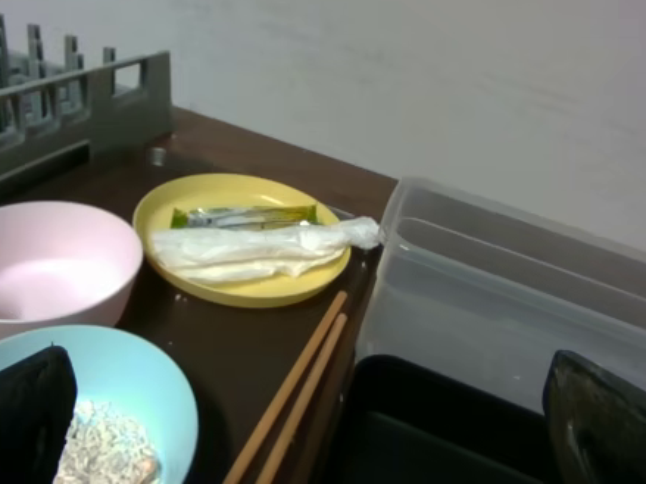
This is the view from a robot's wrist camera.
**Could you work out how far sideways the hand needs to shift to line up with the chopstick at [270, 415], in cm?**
2.0 centimeters left

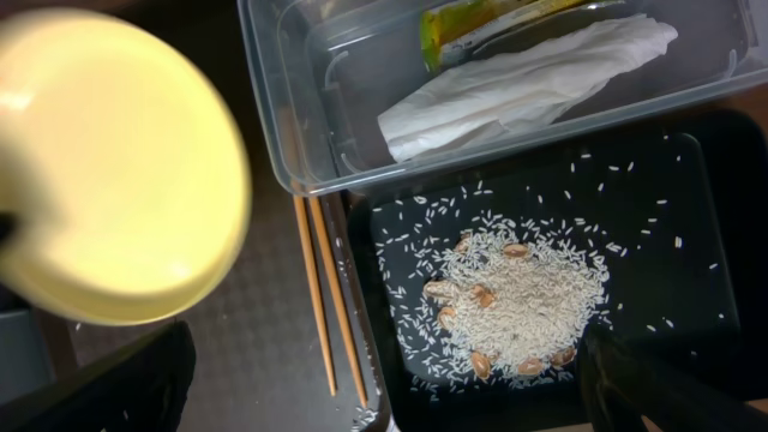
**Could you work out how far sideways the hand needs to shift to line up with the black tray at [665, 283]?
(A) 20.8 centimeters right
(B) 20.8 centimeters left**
(A)

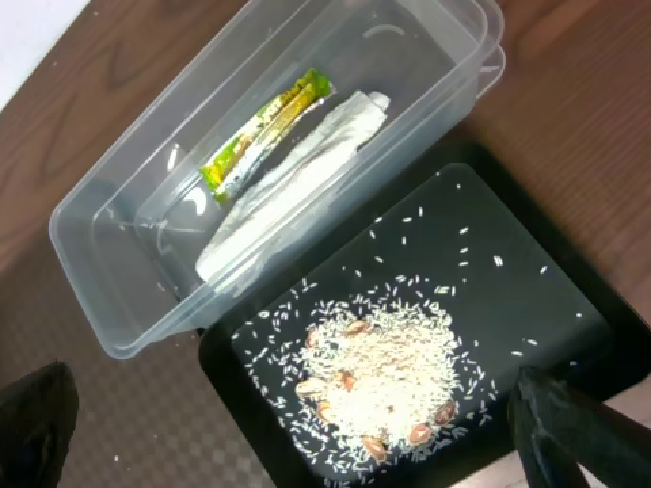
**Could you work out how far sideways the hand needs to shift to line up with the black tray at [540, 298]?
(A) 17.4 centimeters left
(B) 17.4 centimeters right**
(B)

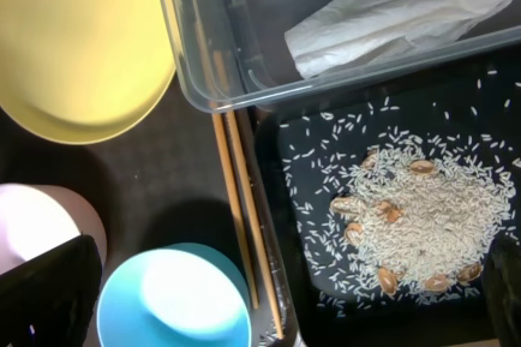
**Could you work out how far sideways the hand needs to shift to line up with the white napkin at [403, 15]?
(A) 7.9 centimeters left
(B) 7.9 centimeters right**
(B)

